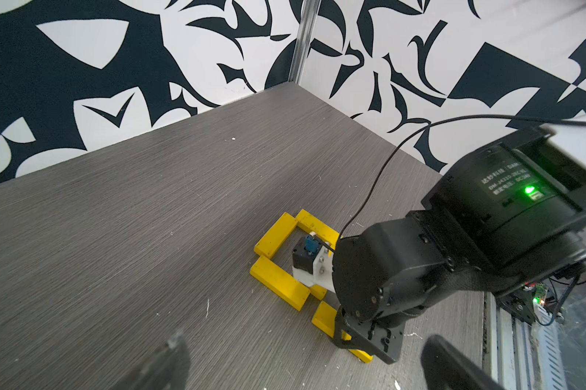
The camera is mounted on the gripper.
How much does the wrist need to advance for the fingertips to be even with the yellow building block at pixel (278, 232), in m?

0.287 meters.

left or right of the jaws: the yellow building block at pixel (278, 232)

From what I can see, left.

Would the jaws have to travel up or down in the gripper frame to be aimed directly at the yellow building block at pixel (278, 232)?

The gripper should go down.

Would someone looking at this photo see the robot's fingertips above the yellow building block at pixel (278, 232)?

No.

